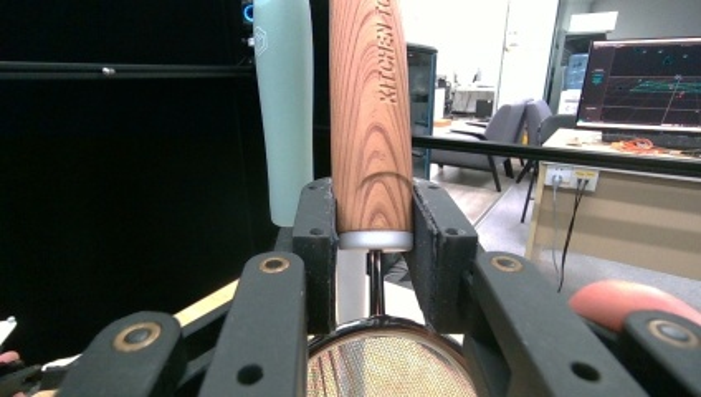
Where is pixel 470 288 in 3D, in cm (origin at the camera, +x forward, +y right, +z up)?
(7.7, 2.6, -1.9)

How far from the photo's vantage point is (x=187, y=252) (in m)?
1.31

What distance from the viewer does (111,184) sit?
1.05m

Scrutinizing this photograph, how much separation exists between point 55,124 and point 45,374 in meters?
0.78

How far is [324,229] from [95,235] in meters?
1.21

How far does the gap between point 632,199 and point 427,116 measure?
105.3cm

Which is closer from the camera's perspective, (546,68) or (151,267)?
(151,267)

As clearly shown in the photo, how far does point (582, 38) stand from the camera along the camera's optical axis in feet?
11.28

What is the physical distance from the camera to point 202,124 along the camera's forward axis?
1252 millimetres

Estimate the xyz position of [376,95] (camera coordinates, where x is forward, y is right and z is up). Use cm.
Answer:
(10.1, 0.8, 2.9)

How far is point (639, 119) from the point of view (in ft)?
4.64

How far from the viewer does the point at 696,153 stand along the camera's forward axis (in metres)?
1.25

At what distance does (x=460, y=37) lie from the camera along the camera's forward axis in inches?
164.87

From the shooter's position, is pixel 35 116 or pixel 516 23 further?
pixel 516 23

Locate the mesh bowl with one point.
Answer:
(384, 368)

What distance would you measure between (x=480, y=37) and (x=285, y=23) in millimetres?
4592

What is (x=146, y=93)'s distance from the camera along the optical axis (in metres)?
1.07

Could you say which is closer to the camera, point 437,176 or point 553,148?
point 553,148
